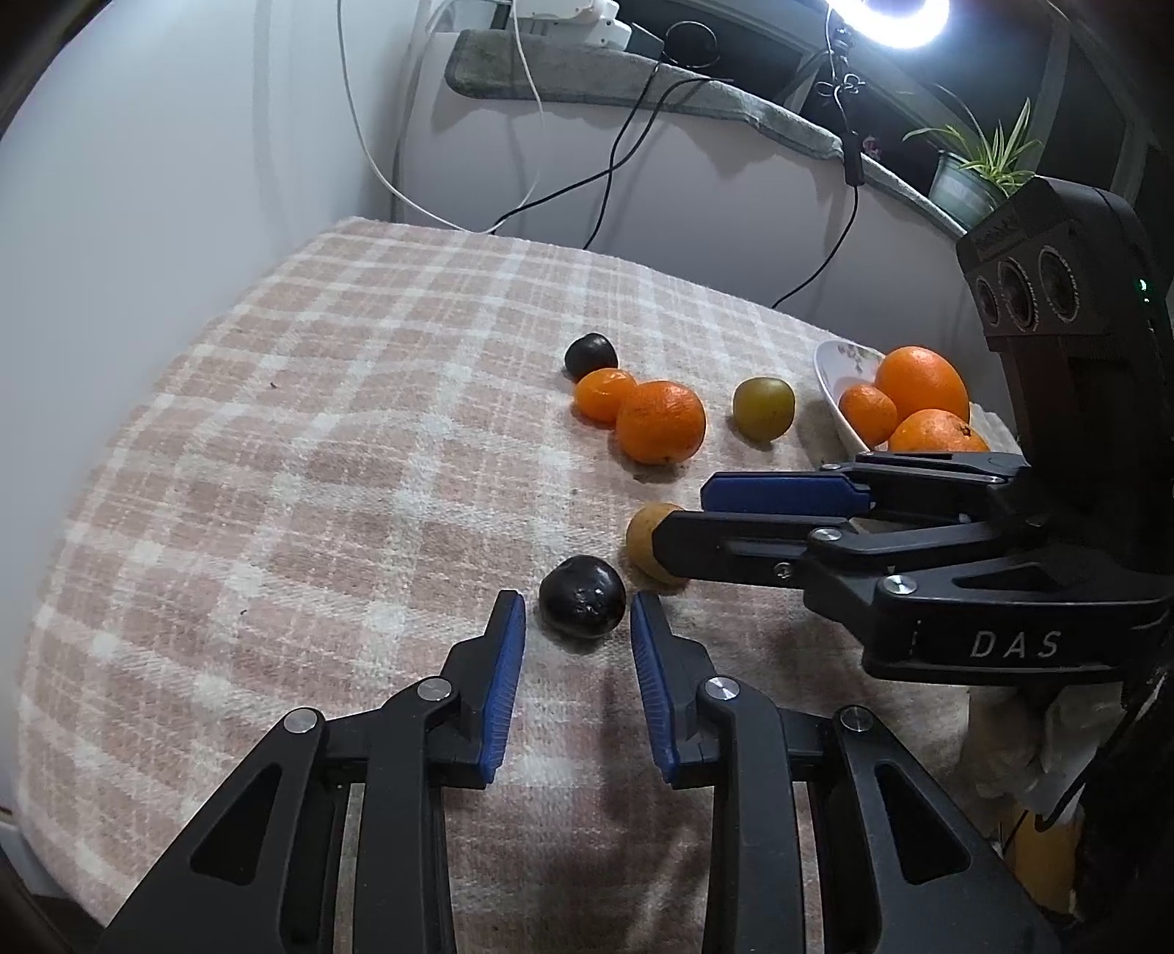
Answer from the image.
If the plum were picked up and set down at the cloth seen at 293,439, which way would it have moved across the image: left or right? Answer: Left.
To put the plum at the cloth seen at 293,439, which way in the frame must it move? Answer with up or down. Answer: Up.
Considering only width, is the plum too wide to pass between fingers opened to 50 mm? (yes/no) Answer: No.
